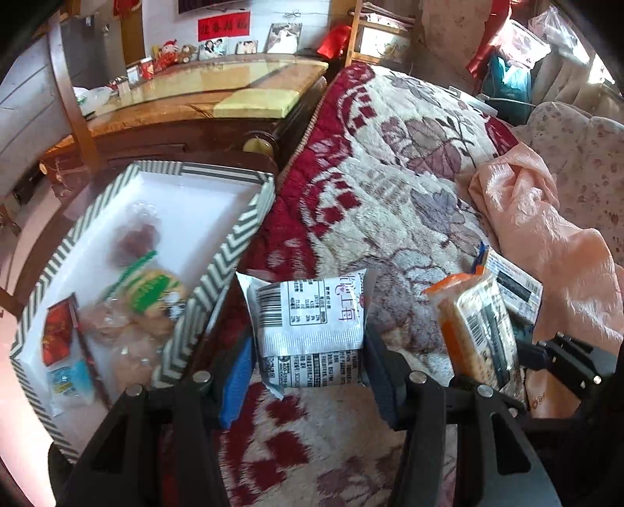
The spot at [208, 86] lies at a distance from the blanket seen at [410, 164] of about 63 cm.
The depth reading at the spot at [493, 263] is 22 cm.
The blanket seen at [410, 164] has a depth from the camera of 38 cm.
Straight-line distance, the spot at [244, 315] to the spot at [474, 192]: 45 cm.
